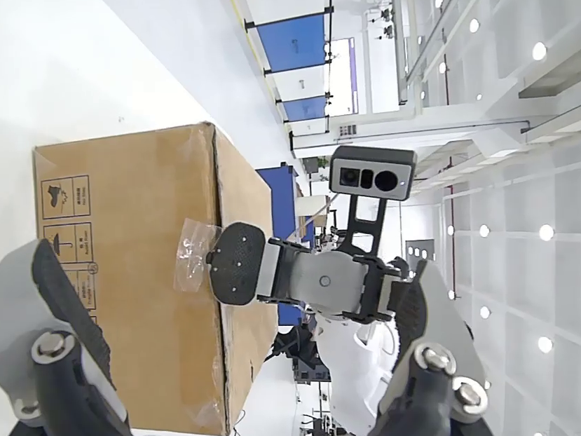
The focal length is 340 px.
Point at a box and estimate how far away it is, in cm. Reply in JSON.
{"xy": [116, 202], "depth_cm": 26.5}
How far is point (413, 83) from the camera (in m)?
6.882
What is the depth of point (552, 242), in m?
6.418
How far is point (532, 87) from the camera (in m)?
5.765
